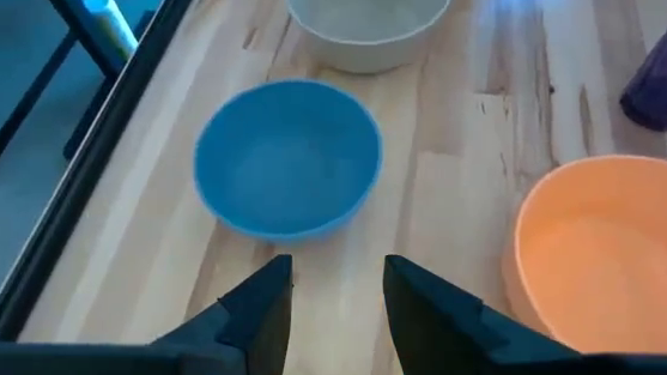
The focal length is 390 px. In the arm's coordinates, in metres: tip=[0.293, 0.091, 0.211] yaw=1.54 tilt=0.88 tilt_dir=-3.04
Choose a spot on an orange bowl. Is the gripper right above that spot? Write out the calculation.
Orange bowl: at (594, 256)
Spot straight below the gripper: (361, 372)
Error right in the picture: about 0.192 m
Error up in the picture: about 0.082 m
Picture right, in the arm's axes = (cos(yaw), sin(yaw)) = (cos(1.54), sin(1.54)) = (0.031, 1.000)
Picture up, in the arm's axes = (-sin(yaw), cos(yaw)) = (-1.000, 0.031)
Move = error right * picture right + error up * picture up = 0.192 * (0.031, 1.000) + 0.082 * (-1.000, 0.031) = (-0.076, 0.195) m
Goal = tip + move = (0.293, 0.091) + (-0.076, 0.195) = (0.217, 0.286) m
Distance to move = sqrt((-0.076)^2 + 0.195^2) = 0.209 m
Lined up (within 0.02 m)? 0.209 >= 0.02, so no
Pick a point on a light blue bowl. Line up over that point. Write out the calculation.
Light blue bowl: at (289, 152)
Spot straight below the gripper: (361, 372)
Error right in the picture: about -0.056 m
Error up in the picture: about 0.198 m
Picture right, in the arm's axes = (cos(yaw), sin(yaw)) = (cos(1.54), sin(1.54)) = (0.031, 1.000)
Picture up, in the arm's axes = (-sin(yaw), cos(yaw)) = (-1.000, 0.031)
Move = error right * picture right + error up * picture up = -0.056 * (0.031, 1.000) + 0.198 * (-1.000, 0.031) = (-0.200, -0.050) m
Goal = tip + move = (0.293, 0.091) + (-0.200, -0.050) = (0.093, 0.041) m
Distance to move = sqrt((-0.200)^2 + (-0.050)^2) = 0.206 m
Already lined up (within 0.02 m)? 0.206 >= 0.02, so no
